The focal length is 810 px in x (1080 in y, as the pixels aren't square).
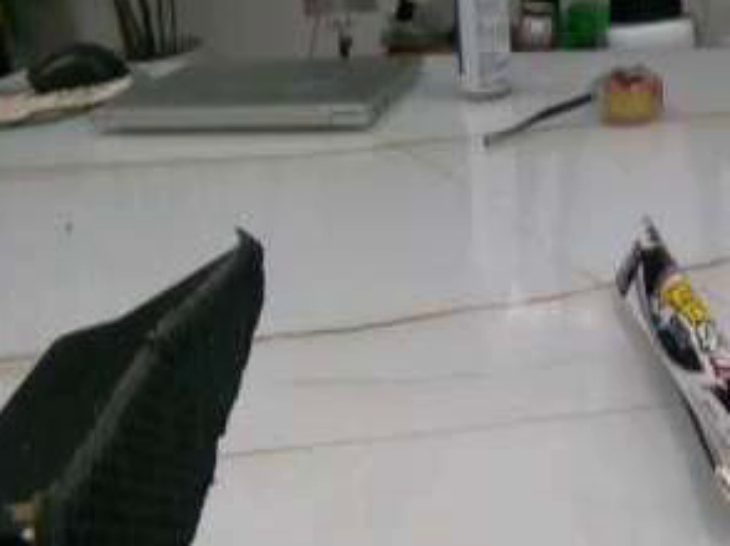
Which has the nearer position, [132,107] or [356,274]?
[356,274]

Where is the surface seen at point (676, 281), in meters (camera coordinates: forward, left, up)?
(0.394, -0.161, -0.004)

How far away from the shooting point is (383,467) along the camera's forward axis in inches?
14.69

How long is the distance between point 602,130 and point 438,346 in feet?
1.07

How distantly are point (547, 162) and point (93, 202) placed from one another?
0.38 m

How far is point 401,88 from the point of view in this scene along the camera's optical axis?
86.9 cm

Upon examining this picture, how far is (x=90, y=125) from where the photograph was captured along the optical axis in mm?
943

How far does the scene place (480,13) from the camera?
78.7 centimetres

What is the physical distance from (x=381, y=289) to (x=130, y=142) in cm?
43.1

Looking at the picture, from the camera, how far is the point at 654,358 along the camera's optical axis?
40.3 cm

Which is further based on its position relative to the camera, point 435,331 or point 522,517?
point 435,331

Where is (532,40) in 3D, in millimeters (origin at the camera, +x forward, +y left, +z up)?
(1117, -239, 247)

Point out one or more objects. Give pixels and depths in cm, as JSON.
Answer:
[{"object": "long wrapper", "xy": [713, 403], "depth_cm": 31.9}]

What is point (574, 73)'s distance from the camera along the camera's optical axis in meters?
0.86

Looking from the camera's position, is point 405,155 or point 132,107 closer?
point 405,155

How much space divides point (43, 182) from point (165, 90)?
0.597ft

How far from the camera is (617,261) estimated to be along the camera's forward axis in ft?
1.62

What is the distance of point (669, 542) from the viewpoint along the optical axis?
0.30 m
